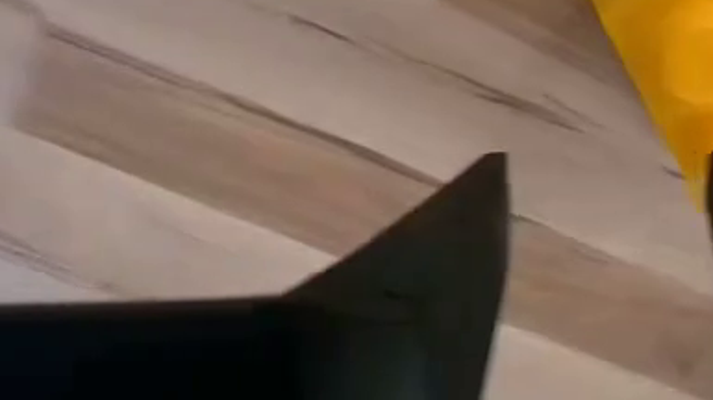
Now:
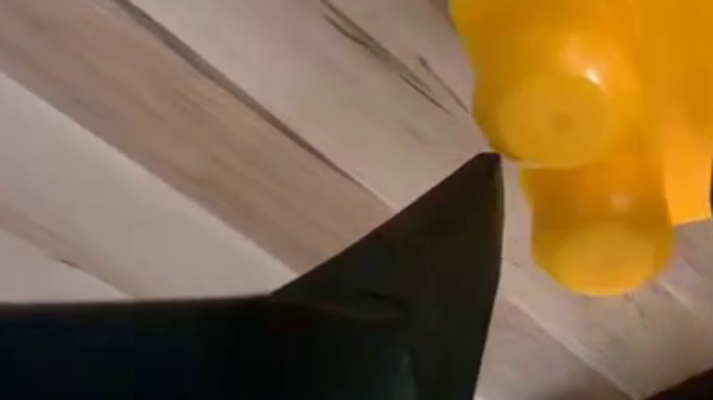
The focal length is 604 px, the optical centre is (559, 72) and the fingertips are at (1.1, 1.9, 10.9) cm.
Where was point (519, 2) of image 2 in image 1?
[645, 5]
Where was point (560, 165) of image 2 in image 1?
out of view
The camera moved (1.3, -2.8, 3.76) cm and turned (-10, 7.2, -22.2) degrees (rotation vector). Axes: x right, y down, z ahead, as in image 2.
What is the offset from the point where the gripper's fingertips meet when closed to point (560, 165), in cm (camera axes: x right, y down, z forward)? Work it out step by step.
Same point in image 1: out of view, so can't triangulate
Depth by eye: about 10.6 cm
Right of the camera = (x - centre x) * depth / focal length = (560 - 559) * 10.6 / 604 = 0.0 cm
Down from the camera = (y - centre y) * depth / focal length = (165 - 72) * 10.6 / 604 = 1.6 cm
Offset = (right, down, depth) - fingertips = (0.0, 1.6, 10.6) - (1.1, 1.9, 10.9) = (-1.1, -0.3, -0.3) cm
Between the fingers? yes
